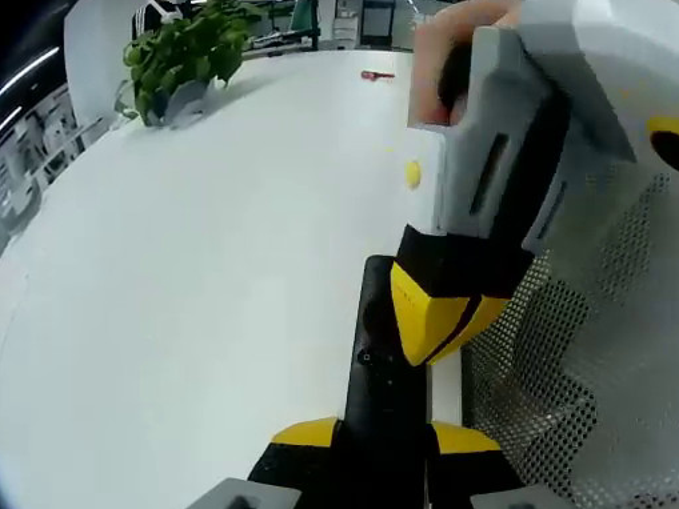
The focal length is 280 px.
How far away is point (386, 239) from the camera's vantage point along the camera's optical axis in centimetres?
20.4

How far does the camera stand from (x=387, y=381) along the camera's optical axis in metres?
0.124

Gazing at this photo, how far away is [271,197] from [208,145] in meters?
0.210

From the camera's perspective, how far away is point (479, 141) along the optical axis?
0.066m

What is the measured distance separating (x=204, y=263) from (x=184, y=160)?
0.233 metres

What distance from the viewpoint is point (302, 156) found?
0.998 ft

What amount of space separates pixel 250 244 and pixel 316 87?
0.509 meters

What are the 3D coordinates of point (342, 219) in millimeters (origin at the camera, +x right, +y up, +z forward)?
(2, 28, 223)

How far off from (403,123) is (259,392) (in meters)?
0.378

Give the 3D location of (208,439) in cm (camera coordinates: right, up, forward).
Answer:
(-7.5, -9.4, 11.5)

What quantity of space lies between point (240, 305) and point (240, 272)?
2.9 cm

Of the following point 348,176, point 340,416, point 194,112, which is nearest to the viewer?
point 340,416

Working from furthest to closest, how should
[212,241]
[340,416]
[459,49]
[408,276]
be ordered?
[212,241], [340,416], [408,276], [459,49]

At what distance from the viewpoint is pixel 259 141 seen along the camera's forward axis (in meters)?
0.348

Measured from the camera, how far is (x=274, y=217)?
230mm

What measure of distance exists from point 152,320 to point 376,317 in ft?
0.525

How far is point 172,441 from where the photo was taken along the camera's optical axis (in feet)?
0.368

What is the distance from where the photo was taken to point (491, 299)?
0.348 feet

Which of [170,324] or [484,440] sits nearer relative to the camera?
[484,440]

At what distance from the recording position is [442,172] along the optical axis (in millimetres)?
71

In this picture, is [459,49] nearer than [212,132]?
Yes

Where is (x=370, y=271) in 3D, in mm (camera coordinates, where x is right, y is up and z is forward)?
(18, -10, 166)

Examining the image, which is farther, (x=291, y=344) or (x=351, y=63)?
(x=351, y=63)
